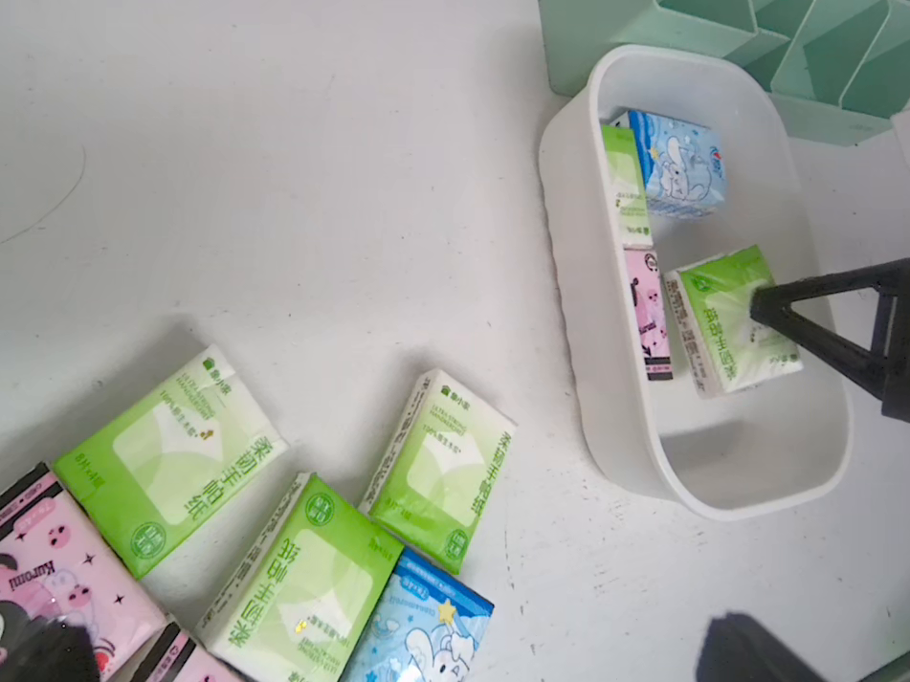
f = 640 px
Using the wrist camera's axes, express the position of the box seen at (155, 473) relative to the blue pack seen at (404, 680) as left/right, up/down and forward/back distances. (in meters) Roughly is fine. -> 0.10 metres left, 0.09 metres up, 0.02 metres back
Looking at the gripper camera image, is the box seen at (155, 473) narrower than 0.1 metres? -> Yep
